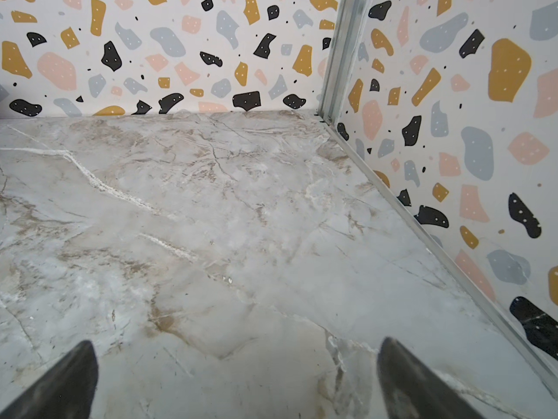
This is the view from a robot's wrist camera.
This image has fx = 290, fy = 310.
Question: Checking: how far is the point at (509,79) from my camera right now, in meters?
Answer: approximately 0.331m

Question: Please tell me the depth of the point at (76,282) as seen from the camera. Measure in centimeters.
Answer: approximately 23.7cm

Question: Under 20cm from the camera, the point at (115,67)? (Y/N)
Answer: N

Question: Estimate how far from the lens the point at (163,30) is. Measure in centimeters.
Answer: approximately 44.8cm

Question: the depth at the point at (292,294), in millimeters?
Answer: approximately 268mm

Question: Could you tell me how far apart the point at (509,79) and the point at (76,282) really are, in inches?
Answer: approximately 18.2in

